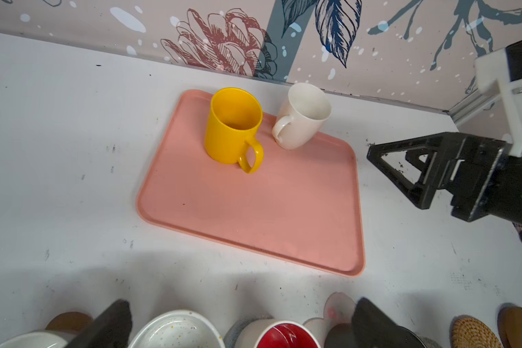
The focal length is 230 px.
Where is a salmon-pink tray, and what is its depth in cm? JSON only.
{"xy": [286, 212], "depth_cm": 40.5}
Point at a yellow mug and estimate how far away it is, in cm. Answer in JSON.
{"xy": [235, 110], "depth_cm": 38.8}
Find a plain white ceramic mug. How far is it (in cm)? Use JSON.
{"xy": [304, 125], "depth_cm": 38.8}
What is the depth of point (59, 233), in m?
0.31
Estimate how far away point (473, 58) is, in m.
0.58
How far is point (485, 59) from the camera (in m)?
0.21
